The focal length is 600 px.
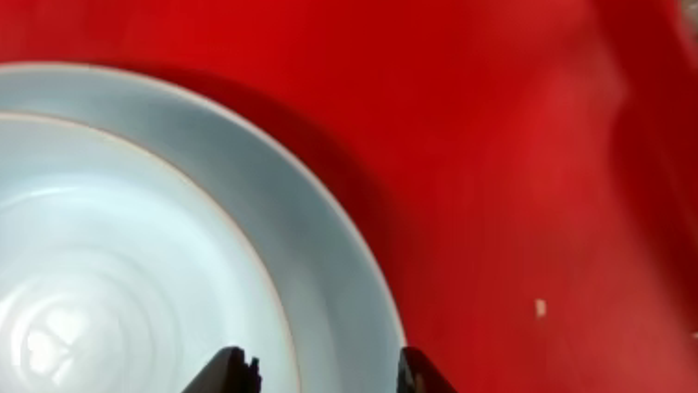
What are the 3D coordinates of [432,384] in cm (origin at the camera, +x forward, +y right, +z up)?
(8.0, 1.1, -2.5)

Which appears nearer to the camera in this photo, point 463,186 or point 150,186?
point 150,186

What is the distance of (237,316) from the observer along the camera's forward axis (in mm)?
166

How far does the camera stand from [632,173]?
0.632ft

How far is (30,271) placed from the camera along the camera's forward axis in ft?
0.528

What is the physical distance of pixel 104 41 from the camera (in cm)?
17.3

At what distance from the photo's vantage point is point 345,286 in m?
0.171

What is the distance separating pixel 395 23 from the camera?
183mm

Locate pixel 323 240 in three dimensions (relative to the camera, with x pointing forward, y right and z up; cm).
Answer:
(16.8, -0.7, -1.2)

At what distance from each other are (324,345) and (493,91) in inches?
3.62

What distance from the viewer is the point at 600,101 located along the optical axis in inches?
7.54

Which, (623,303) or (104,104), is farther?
(623,303)

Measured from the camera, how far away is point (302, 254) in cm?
16.8

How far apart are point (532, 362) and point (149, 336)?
0.378 ft

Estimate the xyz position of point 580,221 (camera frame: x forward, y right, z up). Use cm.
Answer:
(19.2, 7.2, -0.8)

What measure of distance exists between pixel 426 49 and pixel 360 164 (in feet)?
0.135

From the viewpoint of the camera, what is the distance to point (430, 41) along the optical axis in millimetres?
184

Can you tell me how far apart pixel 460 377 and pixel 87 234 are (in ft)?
0.383

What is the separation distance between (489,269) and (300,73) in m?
0.083

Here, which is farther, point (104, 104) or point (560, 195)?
point (560, 195)

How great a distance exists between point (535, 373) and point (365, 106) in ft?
0.321
